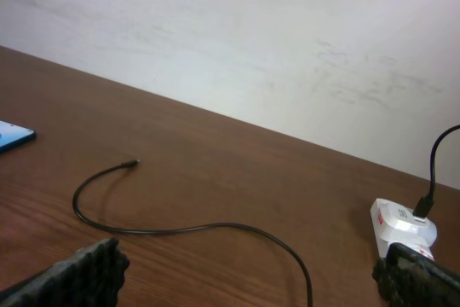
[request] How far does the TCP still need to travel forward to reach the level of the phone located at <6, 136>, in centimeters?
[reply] Approx. 28 centimeters
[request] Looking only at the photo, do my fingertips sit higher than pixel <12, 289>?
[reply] Yes
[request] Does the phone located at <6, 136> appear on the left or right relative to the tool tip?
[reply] Left
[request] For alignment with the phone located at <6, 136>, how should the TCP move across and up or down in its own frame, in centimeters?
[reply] 34 centimeters left, 6 centimeters down
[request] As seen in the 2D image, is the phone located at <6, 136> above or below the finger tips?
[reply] Above
